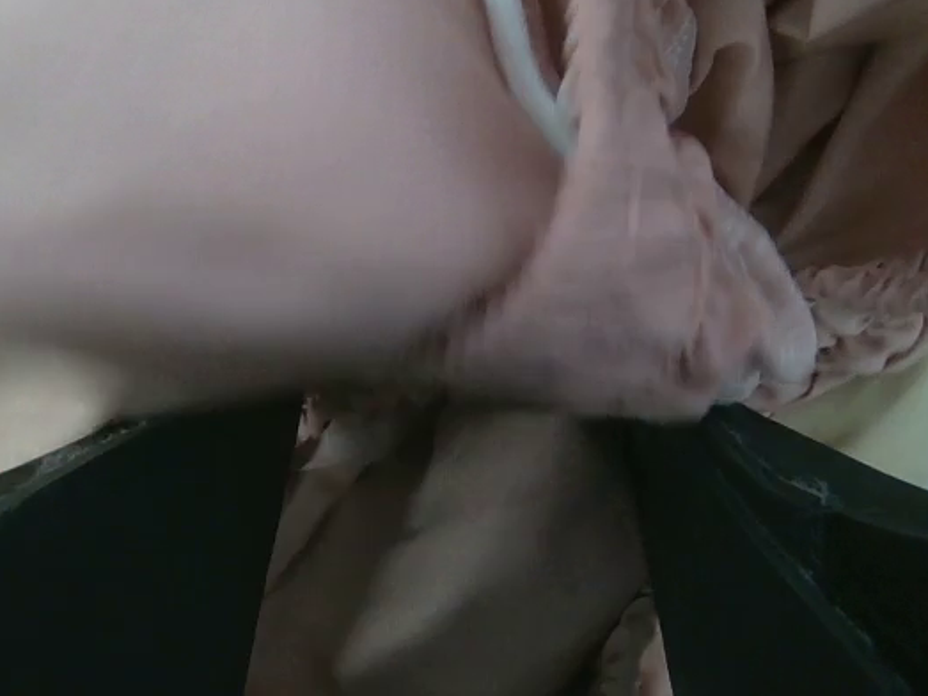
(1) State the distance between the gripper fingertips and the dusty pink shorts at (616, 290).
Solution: Approximately 6.4 cm
